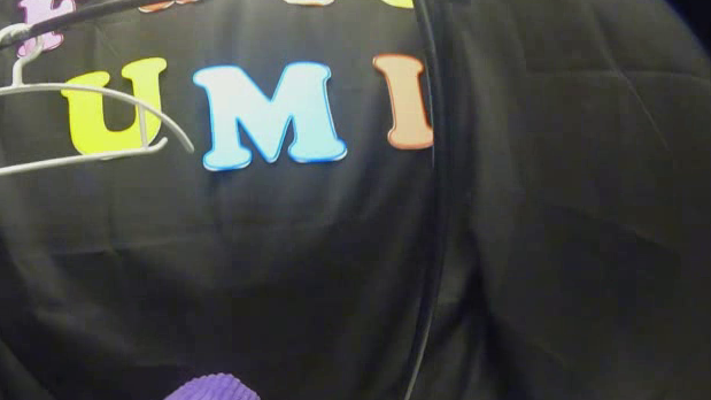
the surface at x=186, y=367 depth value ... 83.7 cm.
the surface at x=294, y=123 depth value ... 91.9 cm.
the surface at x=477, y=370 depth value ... 108.5 cm.
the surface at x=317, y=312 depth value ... 96.9 cm.
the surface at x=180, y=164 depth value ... 82.6 cm.
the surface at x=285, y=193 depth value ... 91.5 cm.
